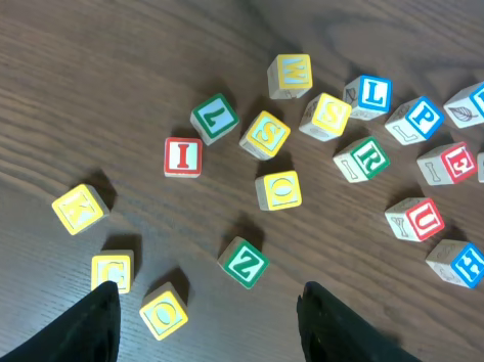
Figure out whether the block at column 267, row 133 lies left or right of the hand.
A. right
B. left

A

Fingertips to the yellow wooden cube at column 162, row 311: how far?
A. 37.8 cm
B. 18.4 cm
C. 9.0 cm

B

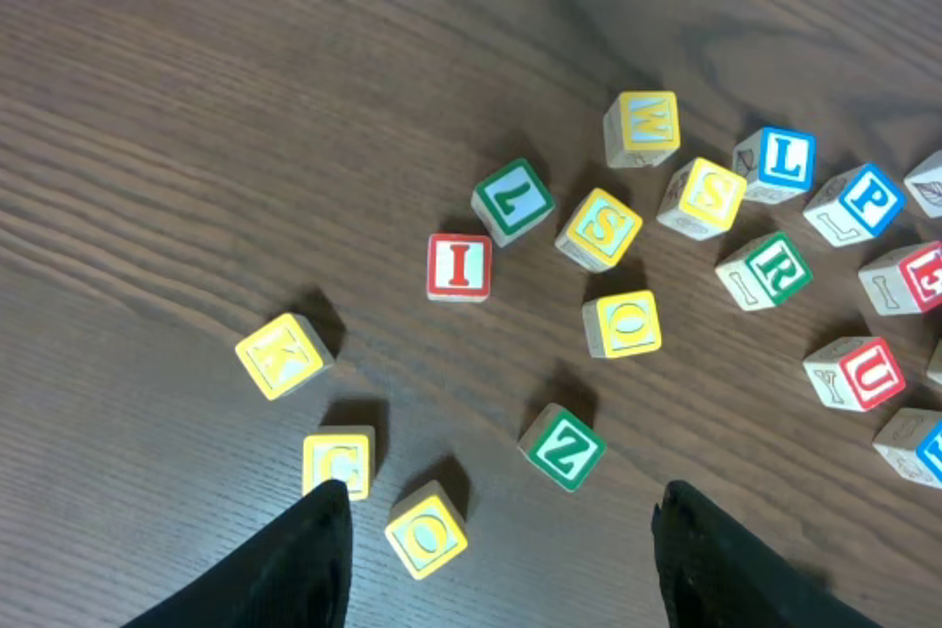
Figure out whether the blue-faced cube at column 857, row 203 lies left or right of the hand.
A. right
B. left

A

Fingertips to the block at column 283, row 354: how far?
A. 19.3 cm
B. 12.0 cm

A

